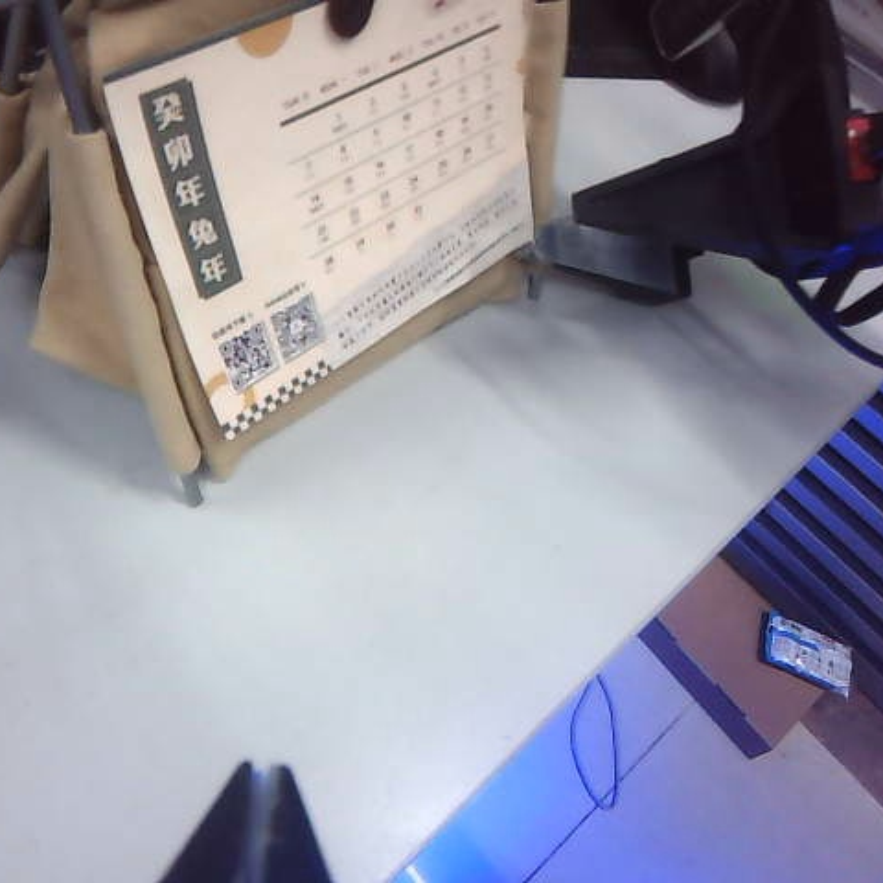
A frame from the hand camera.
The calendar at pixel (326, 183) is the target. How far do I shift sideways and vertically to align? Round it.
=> Right: 0 inches, up: 1 inch.
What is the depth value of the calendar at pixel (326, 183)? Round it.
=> 10 inches.
